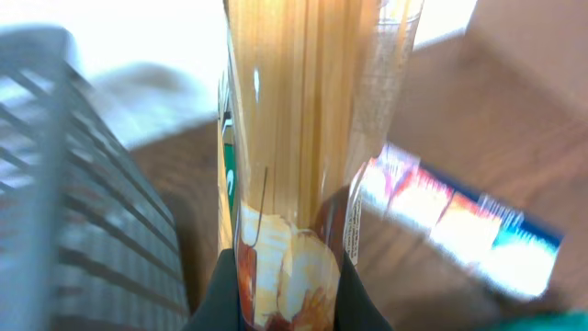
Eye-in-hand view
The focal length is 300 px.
[INFO] point x=142, y=149 z distance from camera (cm): 51.5
[INFO] point x=197, y=257 z-depth (cm): 39.6
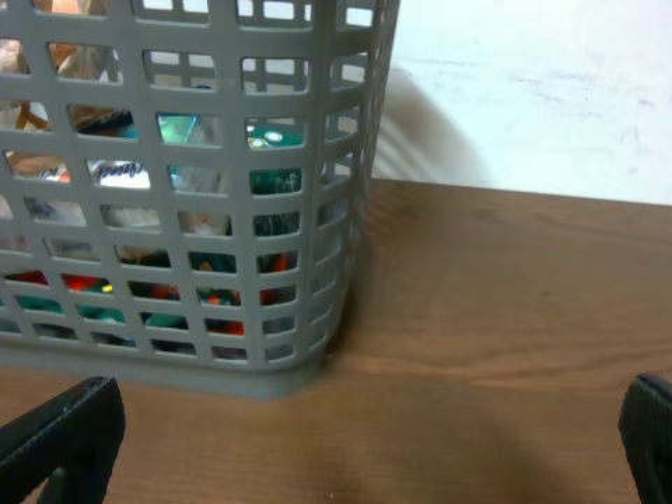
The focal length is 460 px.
[INFO] point x=144, y=130 z distance from camera (cm): 19.9
[INFO] point x=156, y=415 z-depth (cm): 29.4
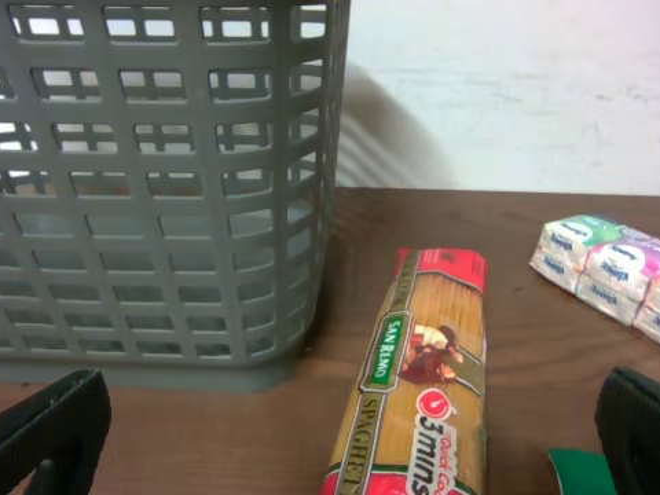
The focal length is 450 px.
[INFO] point x=627, y=422 z distance from camera (cm): 7.4
[INFO] point x=407, y=201 z-depth (cm): 57.7
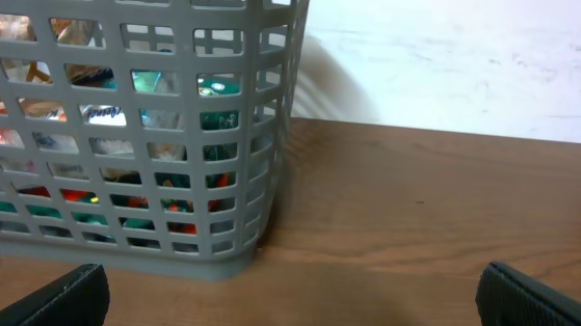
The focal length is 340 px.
[INFO] point x=279, y=321 z distance from camera (cm): 26.7
[INFO] point x=377, y=189 z-depth (cm): 43.6
